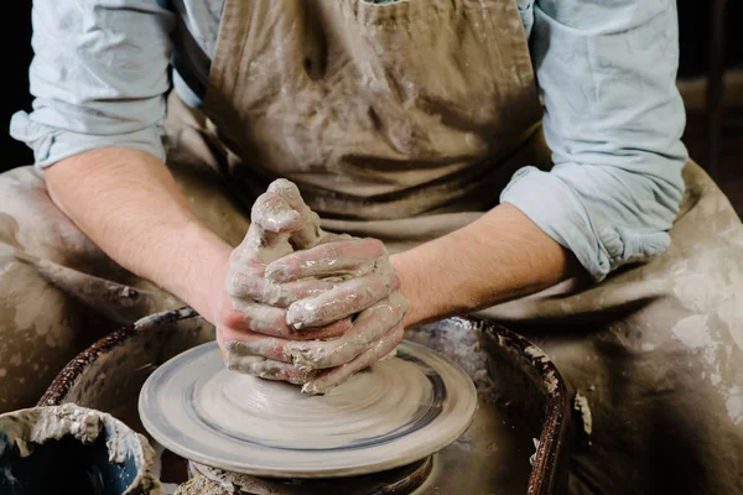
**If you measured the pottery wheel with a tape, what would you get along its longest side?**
30.0 centimeters

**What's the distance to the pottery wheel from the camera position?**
115.8 centimeters

